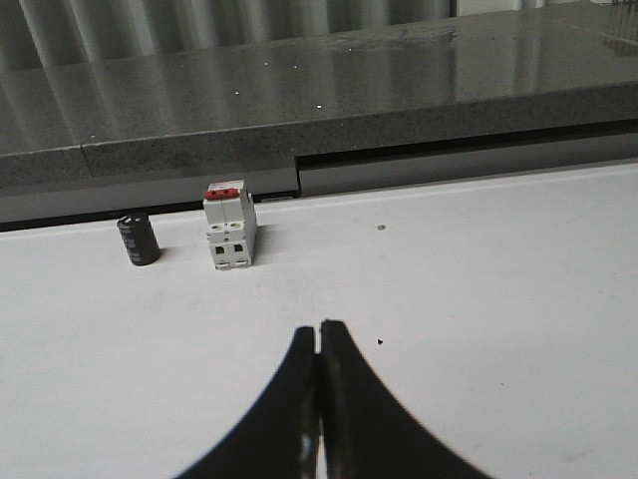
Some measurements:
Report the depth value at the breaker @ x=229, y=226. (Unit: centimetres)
45.4 cm

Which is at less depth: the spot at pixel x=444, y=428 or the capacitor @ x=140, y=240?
the spot at pixel x=444, y=428

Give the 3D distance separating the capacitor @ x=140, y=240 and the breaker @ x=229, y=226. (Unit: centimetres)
9.5 cm

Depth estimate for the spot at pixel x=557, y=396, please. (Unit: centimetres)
30.2 cm

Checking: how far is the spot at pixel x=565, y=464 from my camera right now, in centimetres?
26.5 cm

